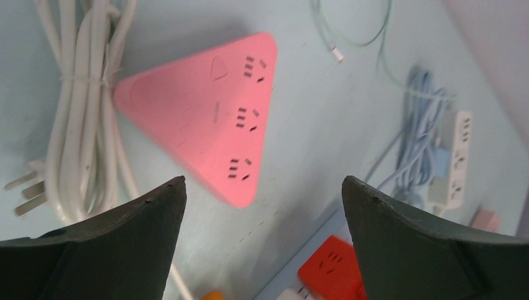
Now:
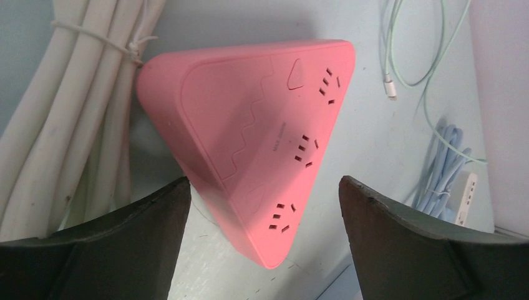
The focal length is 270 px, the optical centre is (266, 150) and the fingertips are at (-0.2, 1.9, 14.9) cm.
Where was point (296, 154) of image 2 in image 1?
[237, 122]
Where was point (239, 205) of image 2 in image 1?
[196, 162]
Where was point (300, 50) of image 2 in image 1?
[217, 50]
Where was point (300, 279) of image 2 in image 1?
[288, 223]
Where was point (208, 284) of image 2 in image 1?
[206, 228]
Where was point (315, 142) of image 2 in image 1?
[253, 111]
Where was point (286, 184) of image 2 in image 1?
[235, 145]
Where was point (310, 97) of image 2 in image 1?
[237, 80]
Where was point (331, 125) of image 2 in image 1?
[267, 96]
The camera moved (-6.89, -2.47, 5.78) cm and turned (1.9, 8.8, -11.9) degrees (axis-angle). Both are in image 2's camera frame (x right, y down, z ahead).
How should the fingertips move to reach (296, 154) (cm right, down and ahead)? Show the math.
In image 1: (237, 122)
Lens distortion: small
Corrected for the turn = (237, 122) rotated by (-1.9, -8.8, 11.9) degrees = (200, 120)
Parallax in x = 200 − 296 = -96 px
Pixels from centre = 200 − 266 = -66 px
Depth = (focal length × move right − pixels from centre × move ahead) / parallax = (270 × (-6.89) − (-66) × 5.78) / (-96) = (-1860.3 − (-381.48)) / (-96) = -1478.82 / (-96) = 15.4 cm
Right of the camera = (x − centre x) × depth / focal length = (296 − 266) × 15.4 / 270 = 1.7 cm
Down from the camera = (y − centre y) × depth / focal length = (154 − 150) × 15.4 / 270 = 0.2 cm
From the fingertips = (right, down, depth) − fingertips = (1.7, 0.2, 15.4) − (-0.2, 1.9, 14.9) = (1.9, -1.7, 0.5) cm
Between the fingers? no
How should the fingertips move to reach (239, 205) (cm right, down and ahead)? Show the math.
In image 1: (196, 162)
Lens distortion: small
Corrected for the turn = (196, 162) rotated by (-1.9, -8.8, 11.9) degrees = (148, 152)
Parallax in x = 148 − 239 = -91 px
Pixels from centre = 148 − 266 = -118 px
Depth = (focal length × move right − pixels from centre × move ahead) / parallax = (270 × (-6.89) − (-118) × 5.78) / (-91) = (-1860.3 − (-682.04)) / (-91) = -1178.26 / (-91) = 12.9 cm
Right of the camera = (x − centre x) × depth / focal length = (239 − 266) × 12.9 / 270 = -1.3 cm
Down from the camera = (y − centre y) × depth / focal length = (205 − 150) × 12.9 / 270 = 2.6 cm
From the fingertips = (right, down, depth) − fingertips = (-1.3, 2.6, 12.9) − (-0.2, 1.9, 14.9) = (-1.1, 0.7, -2.0) cm
Between the fingers? yes
